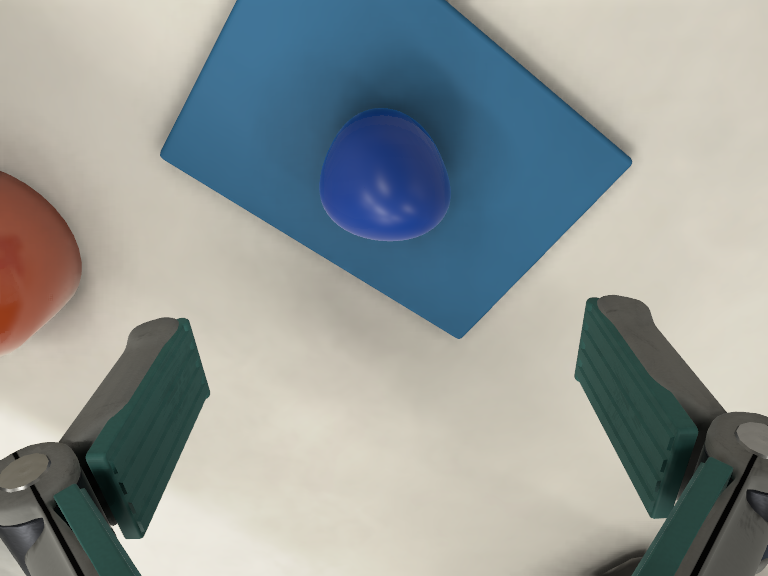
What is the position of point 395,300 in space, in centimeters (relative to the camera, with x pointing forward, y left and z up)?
(31.3, -0.7, -0.7)

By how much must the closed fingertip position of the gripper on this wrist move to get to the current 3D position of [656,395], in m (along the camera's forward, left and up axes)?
(-0.038, -0.049, -0.005)

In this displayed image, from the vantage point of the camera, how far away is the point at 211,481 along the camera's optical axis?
410 millimetres

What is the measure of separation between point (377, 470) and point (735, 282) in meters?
0.27

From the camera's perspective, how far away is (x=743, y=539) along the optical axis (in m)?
0.08

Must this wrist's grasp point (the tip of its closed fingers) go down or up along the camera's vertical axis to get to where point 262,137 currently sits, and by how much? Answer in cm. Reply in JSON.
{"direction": "up", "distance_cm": 8.9}

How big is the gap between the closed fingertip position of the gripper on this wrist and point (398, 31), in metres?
0.17

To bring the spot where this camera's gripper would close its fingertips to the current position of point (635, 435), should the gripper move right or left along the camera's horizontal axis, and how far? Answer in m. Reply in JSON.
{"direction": "right", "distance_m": 0.049}

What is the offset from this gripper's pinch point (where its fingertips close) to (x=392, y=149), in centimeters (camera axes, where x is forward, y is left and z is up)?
(8.3, -0.2, 7.2)

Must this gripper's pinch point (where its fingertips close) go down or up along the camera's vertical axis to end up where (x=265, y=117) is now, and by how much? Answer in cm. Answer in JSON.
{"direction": "up", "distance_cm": 9.8}

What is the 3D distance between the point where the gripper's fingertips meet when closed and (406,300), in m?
0.18

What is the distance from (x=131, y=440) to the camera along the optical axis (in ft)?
0.33

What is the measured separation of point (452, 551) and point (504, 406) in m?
0.17

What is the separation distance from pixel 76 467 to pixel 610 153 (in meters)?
0.26

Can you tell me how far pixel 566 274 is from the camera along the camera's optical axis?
31.5 centimetres

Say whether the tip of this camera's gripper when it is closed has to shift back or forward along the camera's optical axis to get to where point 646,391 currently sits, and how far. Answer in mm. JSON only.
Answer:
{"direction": "back", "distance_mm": 35}

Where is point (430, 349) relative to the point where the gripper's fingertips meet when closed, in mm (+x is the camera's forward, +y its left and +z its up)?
(208, -29, -25)

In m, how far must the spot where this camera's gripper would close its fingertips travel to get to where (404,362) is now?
0.22

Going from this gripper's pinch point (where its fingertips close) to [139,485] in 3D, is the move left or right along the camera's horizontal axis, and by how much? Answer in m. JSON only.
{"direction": "left", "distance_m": 0.049}

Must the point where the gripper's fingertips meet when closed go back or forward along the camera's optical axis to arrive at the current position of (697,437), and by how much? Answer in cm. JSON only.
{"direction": "back", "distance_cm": 3.9}
